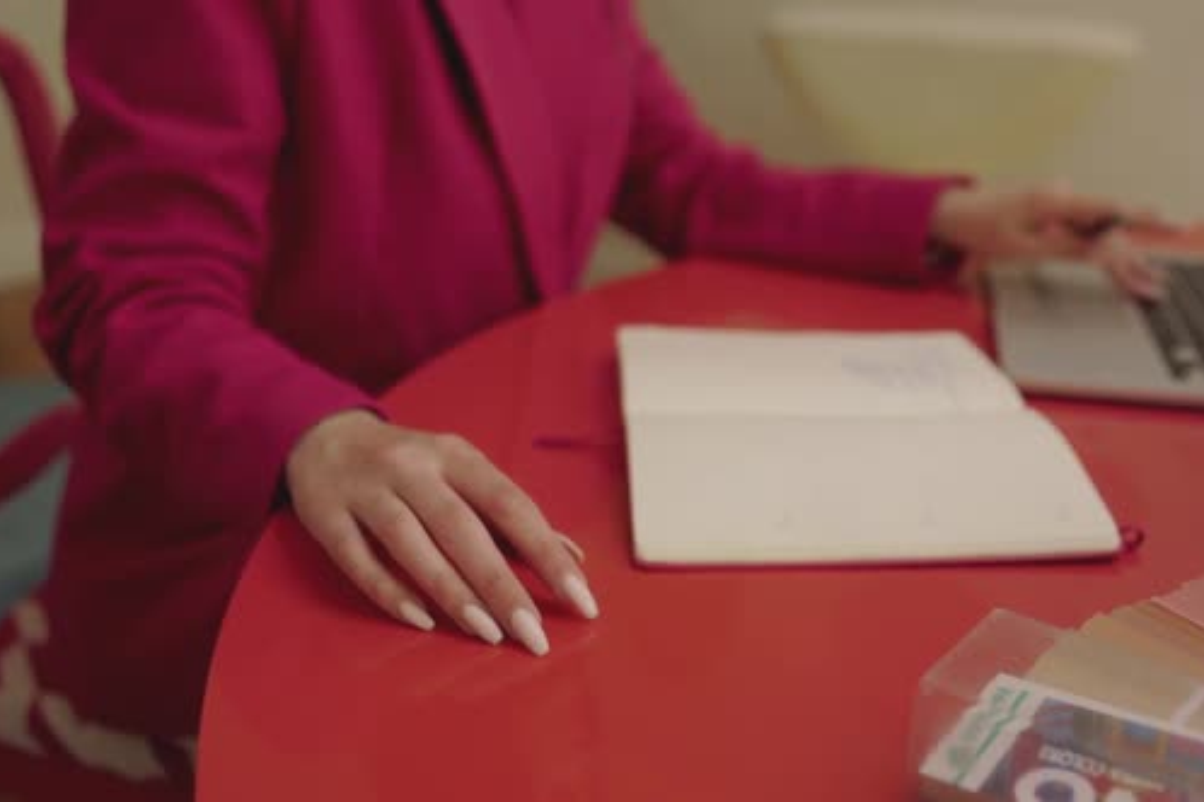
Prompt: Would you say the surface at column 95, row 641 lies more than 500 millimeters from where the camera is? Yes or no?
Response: yes

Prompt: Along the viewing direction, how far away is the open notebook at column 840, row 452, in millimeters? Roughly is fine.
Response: around 982 millimeters

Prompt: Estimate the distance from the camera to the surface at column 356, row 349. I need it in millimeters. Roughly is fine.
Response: around 1171 millimeters

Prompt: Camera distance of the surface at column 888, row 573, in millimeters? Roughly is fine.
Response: around 905 millimeters

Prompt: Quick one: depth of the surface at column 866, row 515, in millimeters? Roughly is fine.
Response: around 928 millimeters

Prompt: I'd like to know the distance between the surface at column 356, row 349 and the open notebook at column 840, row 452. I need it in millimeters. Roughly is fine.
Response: around 320 millimeters

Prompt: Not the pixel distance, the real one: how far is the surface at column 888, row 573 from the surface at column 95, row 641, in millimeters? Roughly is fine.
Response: around 501 millimeters

